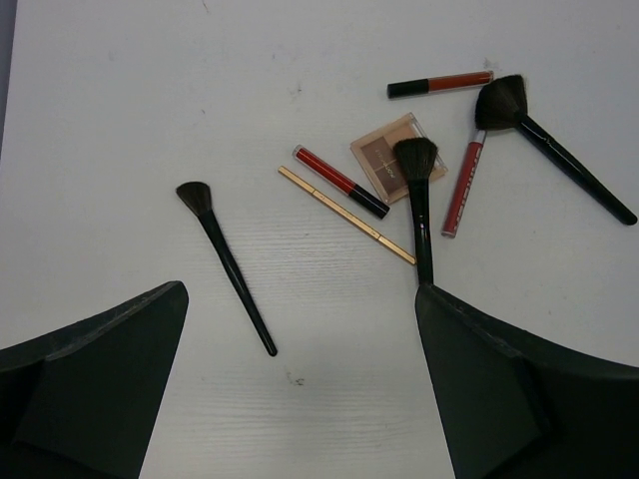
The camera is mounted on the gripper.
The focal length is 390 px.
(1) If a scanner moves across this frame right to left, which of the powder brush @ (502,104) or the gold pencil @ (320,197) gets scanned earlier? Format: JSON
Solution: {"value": "the powder brush"}
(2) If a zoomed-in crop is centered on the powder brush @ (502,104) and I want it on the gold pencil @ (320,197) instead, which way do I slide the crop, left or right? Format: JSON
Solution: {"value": "left"}
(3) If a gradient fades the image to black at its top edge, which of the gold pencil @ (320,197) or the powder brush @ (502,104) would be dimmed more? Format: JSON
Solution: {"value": "the powder brush"}
